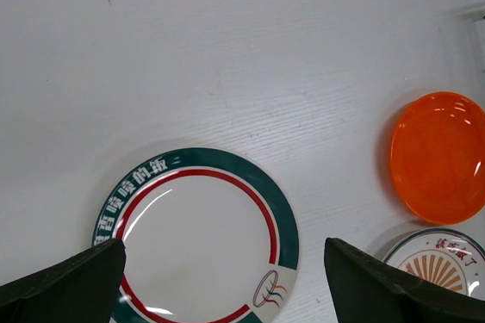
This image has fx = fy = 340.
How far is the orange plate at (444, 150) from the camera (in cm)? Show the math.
Actual size ≈ 15.0 cm
Edges: (445, 92), (445, 224)
Size in pixels = 224 - 92 = 132 px
Depth = focal length * actual size / size in pixels = 340 * 15.0 / 132 = 38.6 cm
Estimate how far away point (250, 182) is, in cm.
33.5
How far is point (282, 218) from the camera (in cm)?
34.0
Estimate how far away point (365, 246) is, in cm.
37.6
